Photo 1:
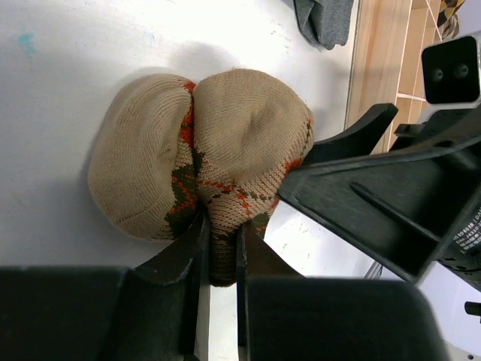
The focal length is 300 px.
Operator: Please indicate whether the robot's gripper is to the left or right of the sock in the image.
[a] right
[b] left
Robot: a
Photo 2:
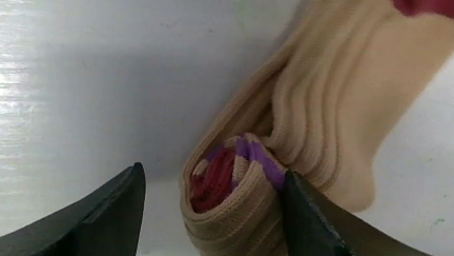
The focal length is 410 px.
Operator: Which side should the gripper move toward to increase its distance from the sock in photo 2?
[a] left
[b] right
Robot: a
